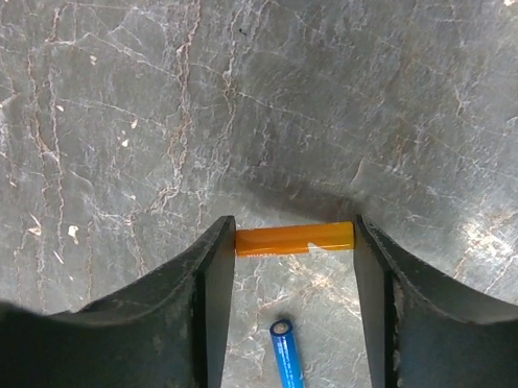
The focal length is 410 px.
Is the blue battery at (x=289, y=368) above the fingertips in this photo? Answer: No.
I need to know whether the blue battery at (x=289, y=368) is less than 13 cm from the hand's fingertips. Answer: yes
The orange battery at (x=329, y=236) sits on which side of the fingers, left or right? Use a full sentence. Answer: Compared with the jaws, the orange battery at (x=329, y=236) is off to the right.
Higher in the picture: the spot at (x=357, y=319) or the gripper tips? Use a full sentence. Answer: In the picture, the gripper tips appear higher than the spot at (x=357, y=319).
